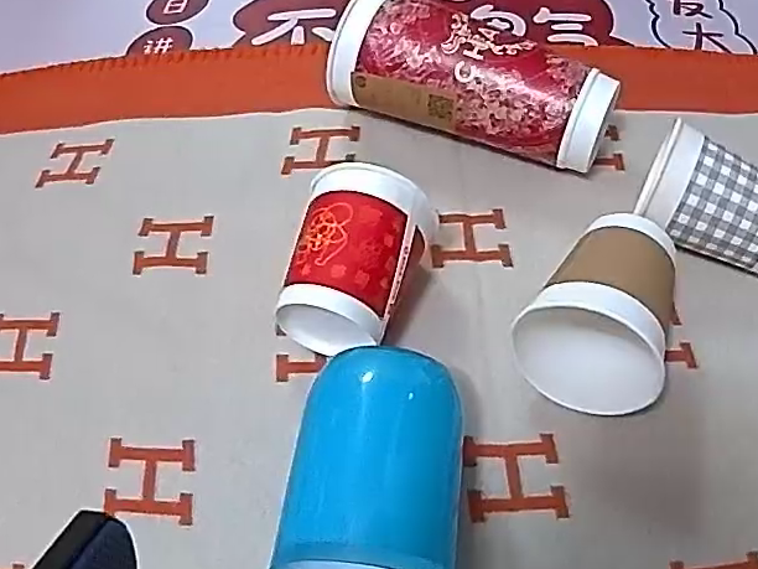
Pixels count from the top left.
Distance of the tall red patterned cup at (419,60) from the lens? Answer: 45.1 cm or so.
For a two-finger grasp, how wide is the tall red patterned cup at (419,60)? Answer: Maybe 7.0 cm.
What's the depth to the blue cup at (377,463)? Answer: About 29.8 cm from the camera.
Measure the straight-line distance from the blue cup at (377,463) to the tall red patterned cup at (419,60). Answer: Close to 26.2 cm.
